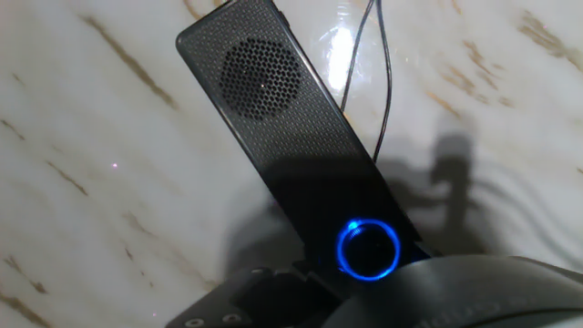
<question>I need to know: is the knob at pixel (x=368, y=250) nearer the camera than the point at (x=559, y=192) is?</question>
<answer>yes</answer>
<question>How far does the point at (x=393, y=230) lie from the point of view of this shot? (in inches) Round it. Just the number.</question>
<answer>9</answer>
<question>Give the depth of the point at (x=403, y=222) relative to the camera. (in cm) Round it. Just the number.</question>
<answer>23</answer>
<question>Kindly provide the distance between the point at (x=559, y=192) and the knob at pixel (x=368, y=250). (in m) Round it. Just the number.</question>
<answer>0.15</answer>
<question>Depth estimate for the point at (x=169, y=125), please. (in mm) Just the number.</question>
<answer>293</answer>
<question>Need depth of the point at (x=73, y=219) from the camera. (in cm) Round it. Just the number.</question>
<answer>31</answer>
